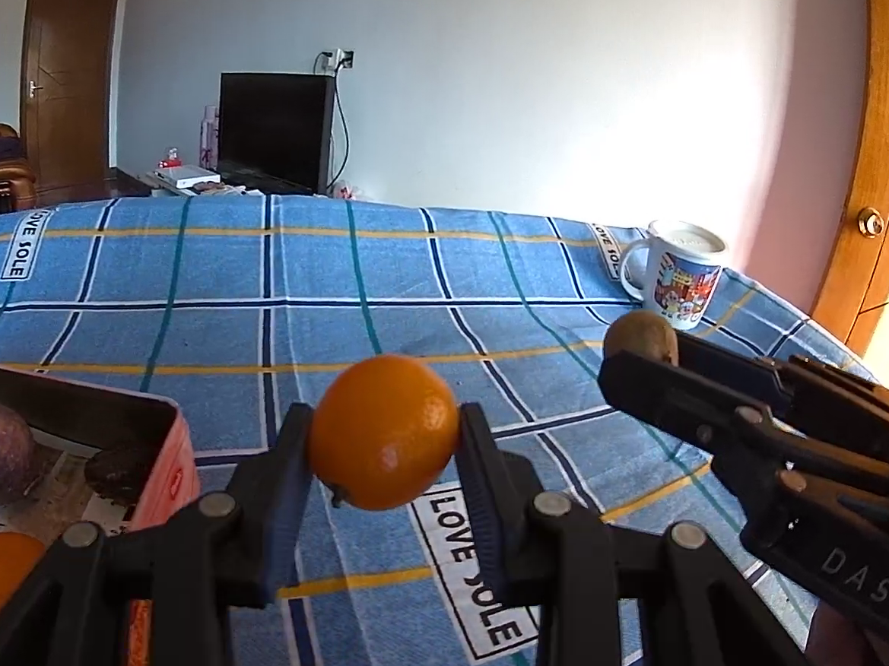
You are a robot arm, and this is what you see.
Suppose a radar at the camera lens pinged once. Would the echo off the television at (277,120) arrive after the echo off the orange at (382,436)? Answer in JSON. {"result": "yes"}
Pulled directly away from the camera, would the television at (277,120) lead the way ahead of the orange at (382,436)? Answer in JSON. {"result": "yes"}
